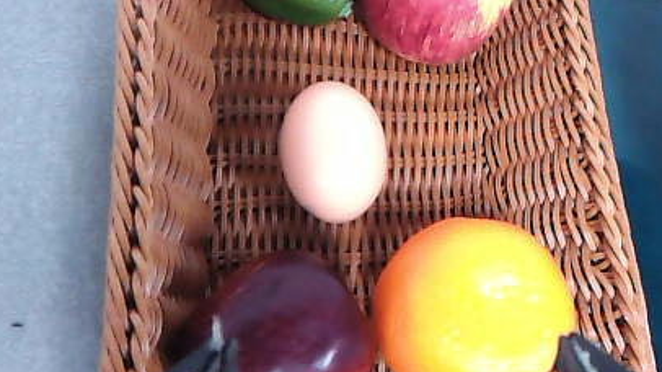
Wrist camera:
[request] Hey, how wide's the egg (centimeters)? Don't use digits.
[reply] four centimetres
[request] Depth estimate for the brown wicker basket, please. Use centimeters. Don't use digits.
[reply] thirty-five centimetres
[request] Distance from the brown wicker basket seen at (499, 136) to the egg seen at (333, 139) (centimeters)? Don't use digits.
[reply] nine centimetres
